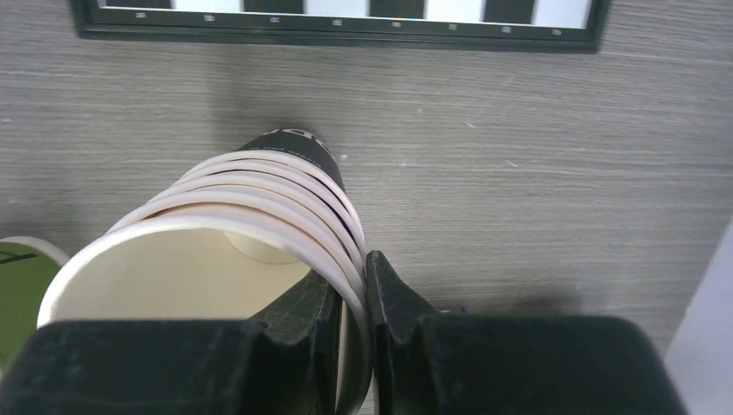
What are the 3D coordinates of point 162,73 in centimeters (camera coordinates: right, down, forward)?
(-12.4, -8.6, 23.0)

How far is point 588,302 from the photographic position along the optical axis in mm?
361

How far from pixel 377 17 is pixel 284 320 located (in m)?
0.198

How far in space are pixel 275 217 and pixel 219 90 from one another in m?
0.175

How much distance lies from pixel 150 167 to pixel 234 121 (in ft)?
0.213

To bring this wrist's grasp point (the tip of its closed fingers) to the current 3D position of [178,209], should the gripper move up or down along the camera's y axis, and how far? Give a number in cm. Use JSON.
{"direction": "up", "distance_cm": 1.9}

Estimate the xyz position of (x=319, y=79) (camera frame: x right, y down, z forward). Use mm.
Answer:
(-28, -88, 246)

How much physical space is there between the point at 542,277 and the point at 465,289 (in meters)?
0.074

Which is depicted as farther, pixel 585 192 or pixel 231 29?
pixel 585 192

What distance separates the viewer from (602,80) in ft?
0.914

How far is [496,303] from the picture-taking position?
1.123ft

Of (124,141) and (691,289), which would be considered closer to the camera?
(124,141)

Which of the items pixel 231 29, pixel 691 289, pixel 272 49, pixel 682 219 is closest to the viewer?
pixel 231 29

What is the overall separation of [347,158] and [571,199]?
0.194m

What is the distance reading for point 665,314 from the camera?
38.6 centimetres

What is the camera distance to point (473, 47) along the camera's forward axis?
235 millimetres

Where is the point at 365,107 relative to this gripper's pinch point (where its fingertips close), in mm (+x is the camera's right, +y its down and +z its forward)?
(5, -90, 108)

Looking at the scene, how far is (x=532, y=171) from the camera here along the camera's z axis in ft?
0.975

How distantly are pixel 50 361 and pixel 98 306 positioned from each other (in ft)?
0.301

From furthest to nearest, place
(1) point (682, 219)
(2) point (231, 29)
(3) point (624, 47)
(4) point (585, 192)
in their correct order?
(1) point (682, 219)
(4) point (585, 192)
(3) point (624, 47)
(2) point (231, 29)

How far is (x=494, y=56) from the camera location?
10.18 inches

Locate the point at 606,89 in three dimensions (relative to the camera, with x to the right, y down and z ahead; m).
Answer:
(0.186, -0.093, 0.282)

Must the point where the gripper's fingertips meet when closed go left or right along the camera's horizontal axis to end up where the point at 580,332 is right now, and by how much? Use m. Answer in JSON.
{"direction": "right", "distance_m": 0.023}

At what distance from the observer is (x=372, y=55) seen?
0.807 feet

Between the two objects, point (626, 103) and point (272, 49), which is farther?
point (626, 103)

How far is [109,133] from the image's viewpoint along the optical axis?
0.237 m

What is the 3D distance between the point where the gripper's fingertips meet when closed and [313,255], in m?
0.058
